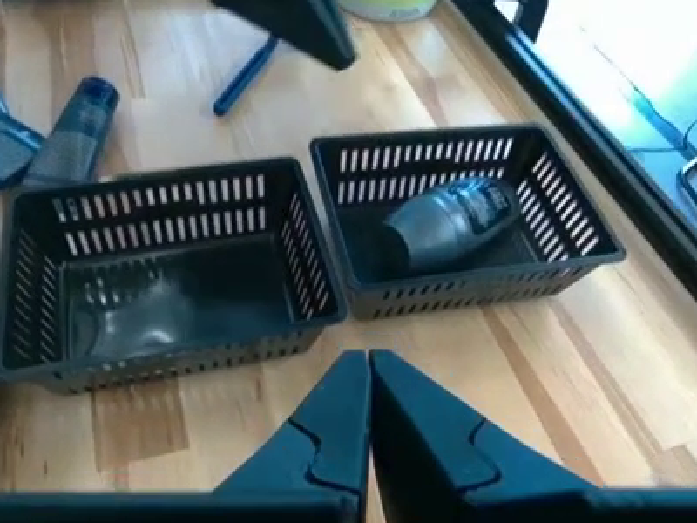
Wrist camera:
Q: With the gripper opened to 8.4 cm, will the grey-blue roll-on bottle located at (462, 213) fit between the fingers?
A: yes
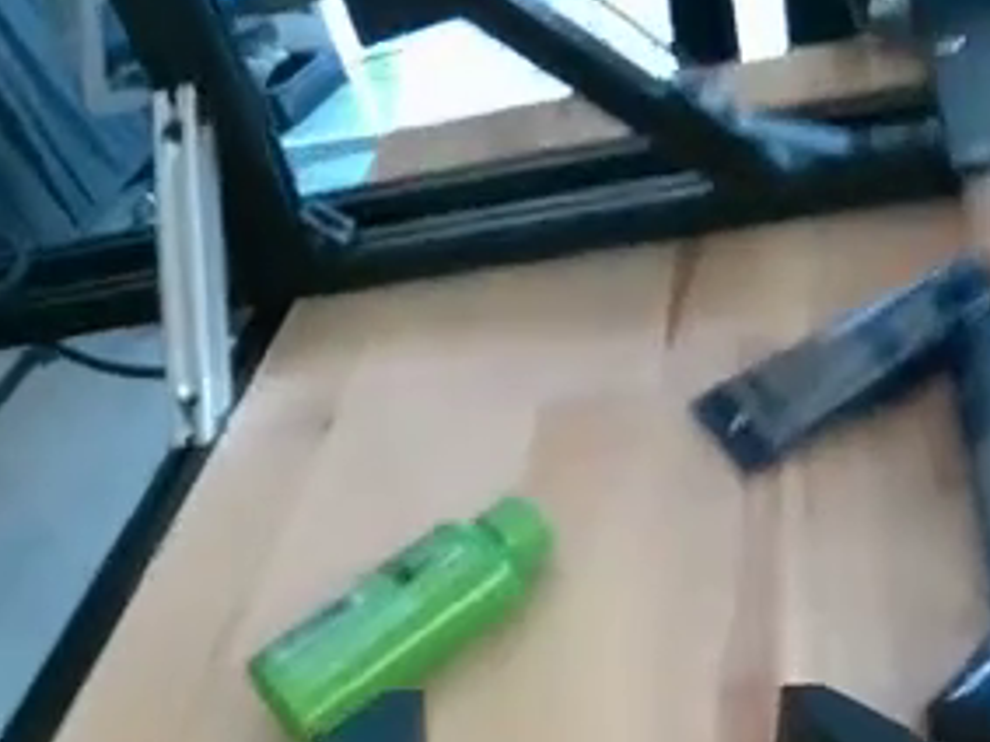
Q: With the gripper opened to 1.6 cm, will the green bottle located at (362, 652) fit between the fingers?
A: no
